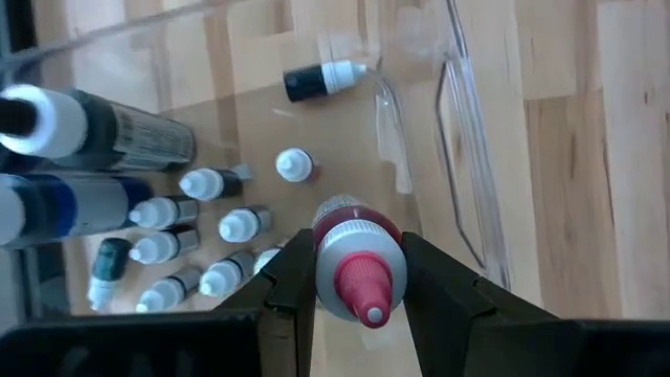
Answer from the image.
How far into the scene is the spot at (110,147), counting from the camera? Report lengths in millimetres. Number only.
154
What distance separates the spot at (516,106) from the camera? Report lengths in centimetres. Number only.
20.4
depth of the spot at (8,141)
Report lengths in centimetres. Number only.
12.8
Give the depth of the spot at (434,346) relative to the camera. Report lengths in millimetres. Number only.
74
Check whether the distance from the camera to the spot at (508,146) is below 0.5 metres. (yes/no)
yes
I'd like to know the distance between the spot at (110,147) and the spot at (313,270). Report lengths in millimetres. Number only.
129
